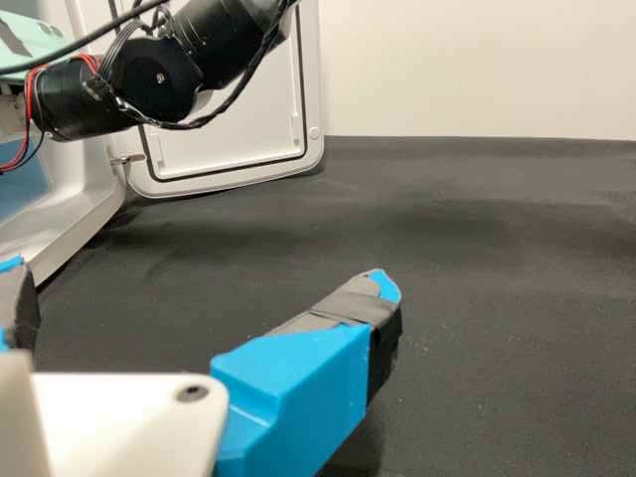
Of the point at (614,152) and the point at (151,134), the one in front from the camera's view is the point at (151,134).
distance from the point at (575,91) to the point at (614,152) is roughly 11.0 cm
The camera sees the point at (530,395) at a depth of 26.7 cm.
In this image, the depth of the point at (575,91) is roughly 68.5 cm.
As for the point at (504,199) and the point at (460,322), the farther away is the point at (504,199).
